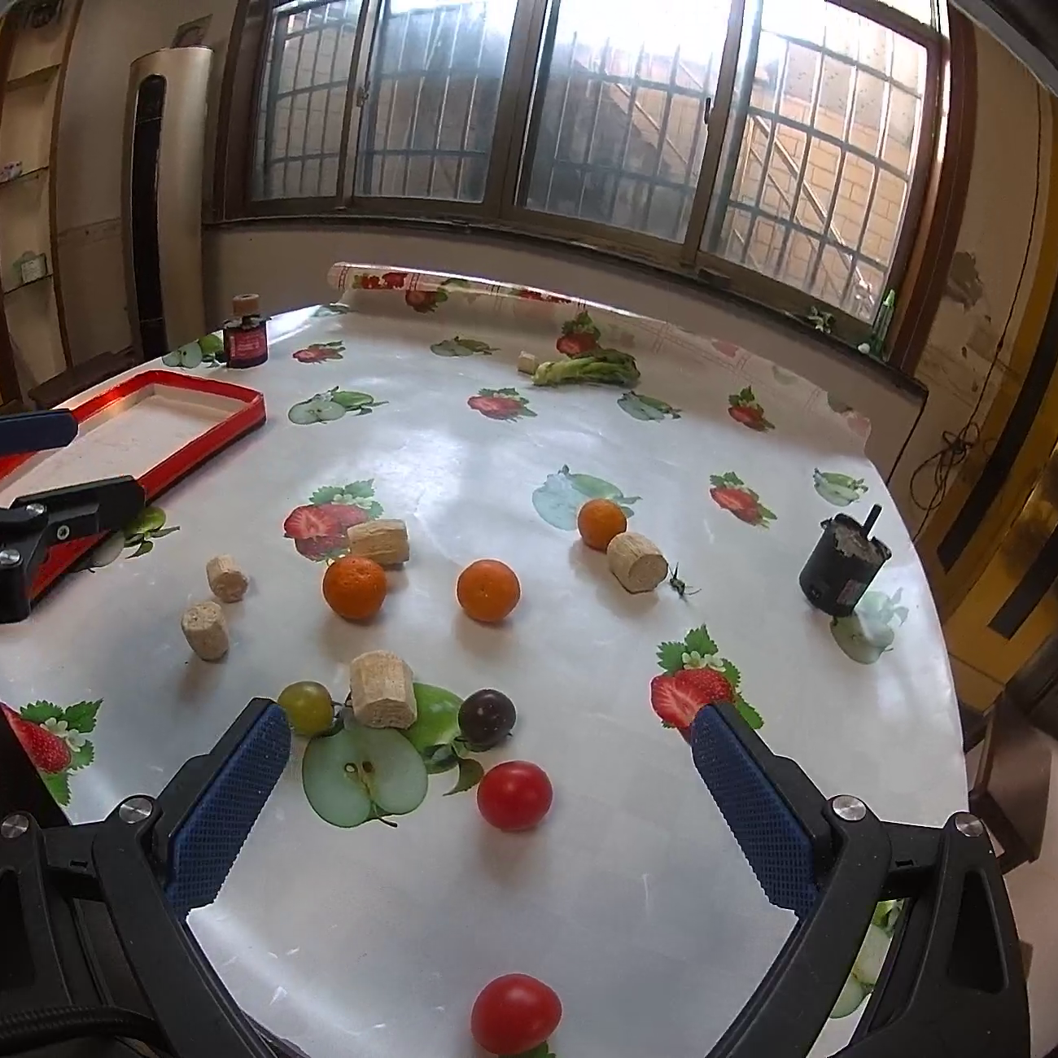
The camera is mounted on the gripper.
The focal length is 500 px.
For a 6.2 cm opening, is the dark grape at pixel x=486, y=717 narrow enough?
Yes.
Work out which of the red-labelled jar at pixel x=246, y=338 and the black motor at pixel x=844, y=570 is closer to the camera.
The black motor.
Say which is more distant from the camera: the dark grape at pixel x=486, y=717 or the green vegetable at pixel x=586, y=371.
The green vegetable.
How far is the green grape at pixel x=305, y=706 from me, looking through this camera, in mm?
212 mm.
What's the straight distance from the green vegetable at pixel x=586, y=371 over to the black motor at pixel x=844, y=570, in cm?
40.3 cm.
